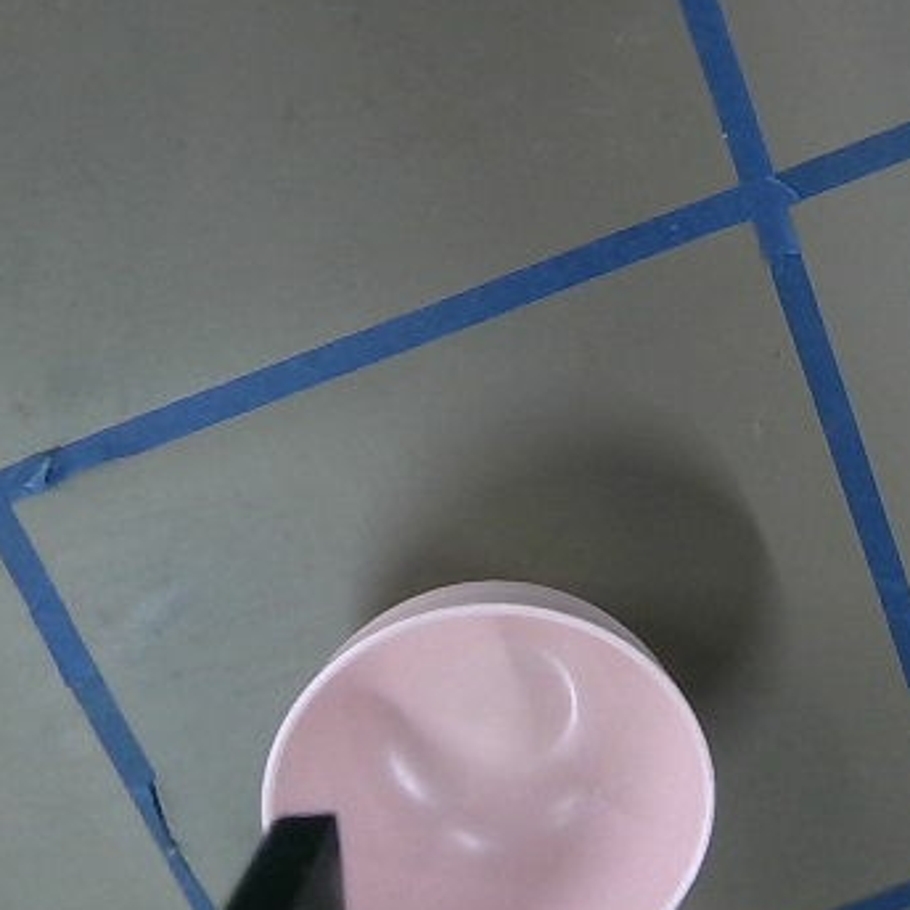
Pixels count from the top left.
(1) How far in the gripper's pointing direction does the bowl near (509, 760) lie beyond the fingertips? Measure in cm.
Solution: Something like 21.2cm.
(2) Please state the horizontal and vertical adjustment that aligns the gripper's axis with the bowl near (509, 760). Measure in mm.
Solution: Go 47mm left and 78mm down.
